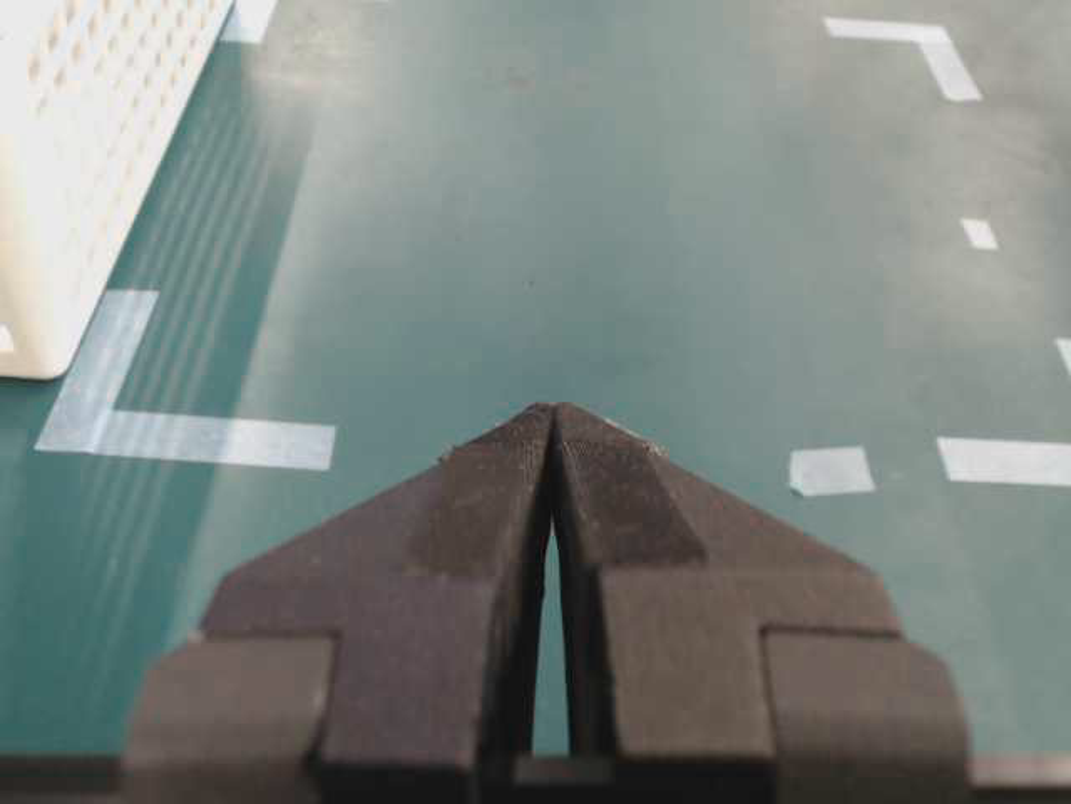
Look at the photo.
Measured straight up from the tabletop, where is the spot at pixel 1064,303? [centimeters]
Its height is 0.0 cm.

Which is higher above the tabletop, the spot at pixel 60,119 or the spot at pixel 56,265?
It's the spot at pixel 60,119.

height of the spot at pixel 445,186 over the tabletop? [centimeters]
Its height is 0.0 cm.

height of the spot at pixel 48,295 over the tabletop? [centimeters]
Its height is 3.4 cm.

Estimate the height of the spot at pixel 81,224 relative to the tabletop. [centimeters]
Its height is 3.7 cm.

